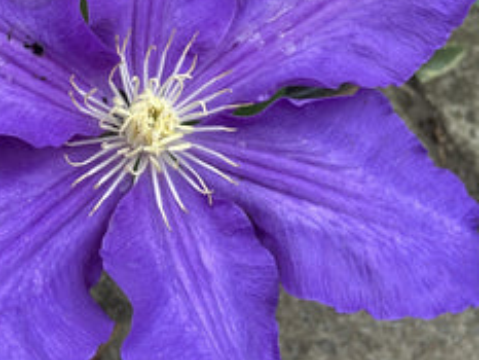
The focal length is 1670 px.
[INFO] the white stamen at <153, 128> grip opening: 4.0 centimeters
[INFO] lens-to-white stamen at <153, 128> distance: 33.7 centimeters
